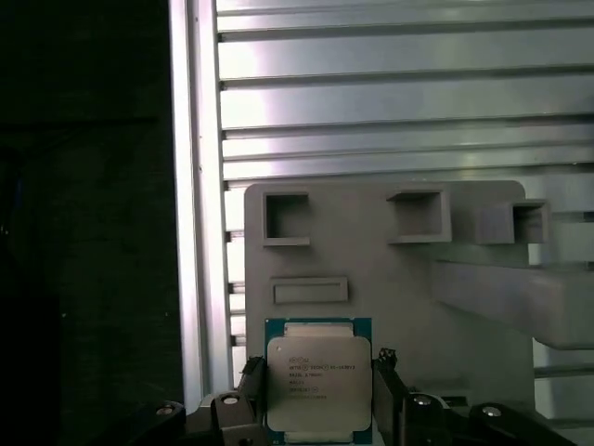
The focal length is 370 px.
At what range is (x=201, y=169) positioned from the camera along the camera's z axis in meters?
0.29

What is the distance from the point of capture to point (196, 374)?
0.28 metres

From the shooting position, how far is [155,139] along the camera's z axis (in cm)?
111.8

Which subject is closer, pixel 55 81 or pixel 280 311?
pixel 280 311

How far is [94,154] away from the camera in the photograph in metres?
1.12

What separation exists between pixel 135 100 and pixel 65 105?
0.725ft

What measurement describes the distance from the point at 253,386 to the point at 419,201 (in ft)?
0.66

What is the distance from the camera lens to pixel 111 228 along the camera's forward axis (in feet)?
3.64

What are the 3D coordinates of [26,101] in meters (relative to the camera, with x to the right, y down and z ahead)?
(-0.834, -0.391, 1.125)

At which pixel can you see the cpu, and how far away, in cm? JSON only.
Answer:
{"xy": [317, 373], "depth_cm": 15.0}

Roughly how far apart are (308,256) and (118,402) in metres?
1.09

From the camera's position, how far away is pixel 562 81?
0.29 m

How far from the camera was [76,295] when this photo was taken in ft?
3.61

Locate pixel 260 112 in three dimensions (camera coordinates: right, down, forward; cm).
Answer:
(-2.8, -9.0, 28.9)

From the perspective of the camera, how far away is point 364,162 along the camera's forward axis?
0.29m

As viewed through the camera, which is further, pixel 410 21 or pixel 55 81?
pixel 55 81

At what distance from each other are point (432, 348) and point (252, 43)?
0.28 metres

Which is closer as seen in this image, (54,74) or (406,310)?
(406,310)

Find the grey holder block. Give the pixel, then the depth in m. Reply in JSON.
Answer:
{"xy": [372, 270], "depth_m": 0.278}
